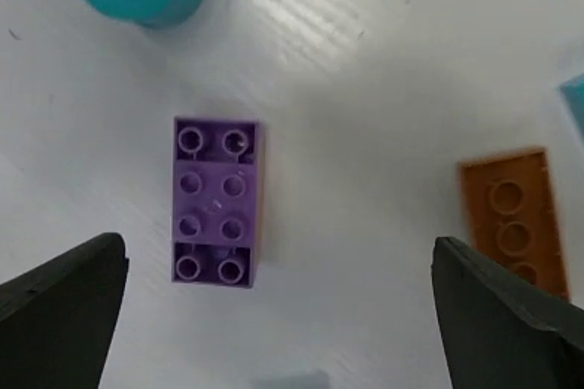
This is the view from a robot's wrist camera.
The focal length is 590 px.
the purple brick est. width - 0.03 m.
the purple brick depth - 0.21 m.
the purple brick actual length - 0.06 m.
